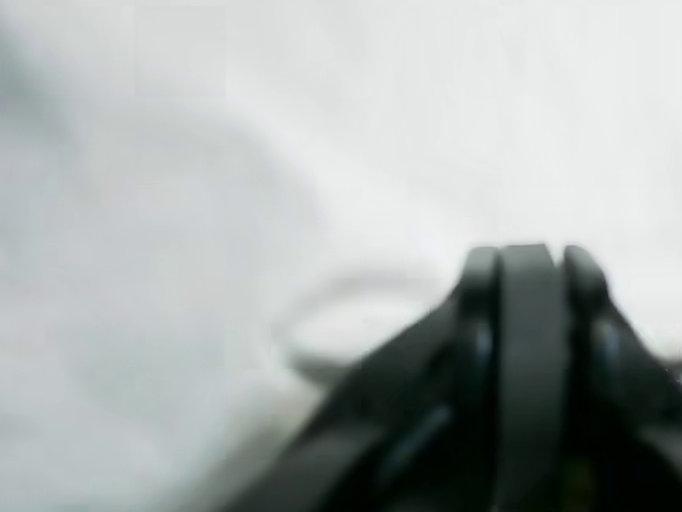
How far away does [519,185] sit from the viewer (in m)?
0.188

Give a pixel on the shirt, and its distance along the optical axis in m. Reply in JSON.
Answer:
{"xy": [16, 108], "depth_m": 0.162}

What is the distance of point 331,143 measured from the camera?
17.7cm

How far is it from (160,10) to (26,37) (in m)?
0.025

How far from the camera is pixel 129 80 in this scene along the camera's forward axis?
0.554 feet

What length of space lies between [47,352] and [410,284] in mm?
72

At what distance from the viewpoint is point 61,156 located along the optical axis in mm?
162

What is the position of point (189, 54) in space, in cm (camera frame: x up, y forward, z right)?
(4.0, 17.3, -2.9)

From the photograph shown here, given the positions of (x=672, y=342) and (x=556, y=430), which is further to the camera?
(x=672, y=342)

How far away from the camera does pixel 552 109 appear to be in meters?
0.195

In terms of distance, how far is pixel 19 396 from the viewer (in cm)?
15.1

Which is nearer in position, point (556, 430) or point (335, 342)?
point (556, 430)

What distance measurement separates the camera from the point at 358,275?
17.2 cm

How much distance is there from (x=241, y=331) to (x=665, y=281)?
110mm

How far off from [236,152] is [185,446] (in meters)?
0.061

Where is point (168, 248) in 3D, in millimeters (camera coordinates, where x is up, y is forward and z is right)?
(1, 164, -32)

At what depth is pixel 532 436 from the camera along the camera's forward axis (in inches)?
3.69
